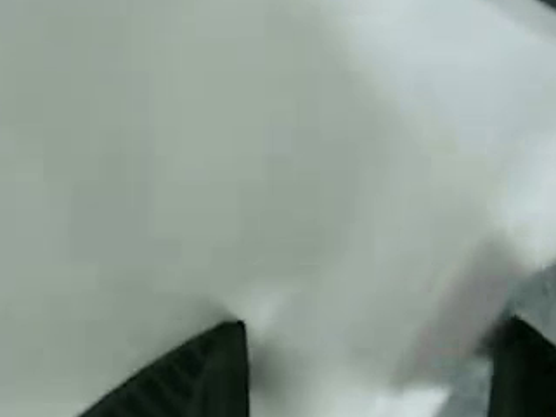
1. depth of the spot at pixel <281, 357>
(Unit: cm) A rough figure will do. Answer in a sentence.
From where the picture was taken, the spot at pixel <281, 357> is about 15 cm away.
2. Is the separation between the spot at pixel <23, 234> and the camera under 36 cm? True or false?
true
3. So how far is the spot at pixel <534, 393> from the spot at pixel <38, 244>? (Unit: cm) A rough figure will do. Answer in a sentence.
The segment joining the spot at pixel <534, 393> and the spot at pixel <38, 244> has a length of 9 cm.
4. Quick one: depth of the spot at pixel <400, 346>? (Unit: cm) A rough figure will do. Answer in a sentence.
The z-distance from the camera to the spot at pixel <400, 346> is 13 cm.
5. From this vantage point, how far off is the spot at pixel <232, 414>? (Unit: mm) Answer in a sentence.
The range from the camera to the spot at pixel <232, 414> is 149 mm.
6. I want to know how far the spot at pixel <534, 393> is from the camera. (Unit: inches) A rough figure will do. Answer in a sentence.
The spot at pixel <534, 393> lies at roughly 5 in from the camera.
